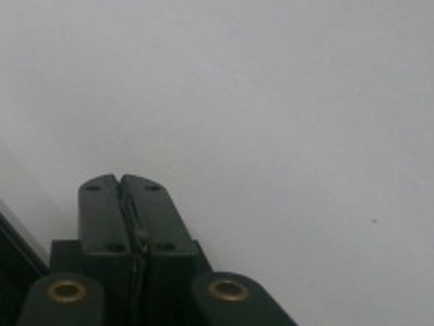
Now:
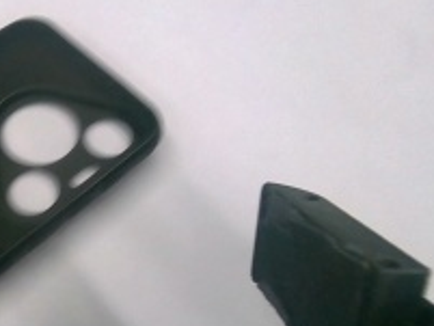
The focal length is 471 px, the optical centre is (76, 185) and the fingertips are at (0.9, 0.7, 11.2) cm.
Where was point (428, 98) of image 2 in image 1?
[363, 50]
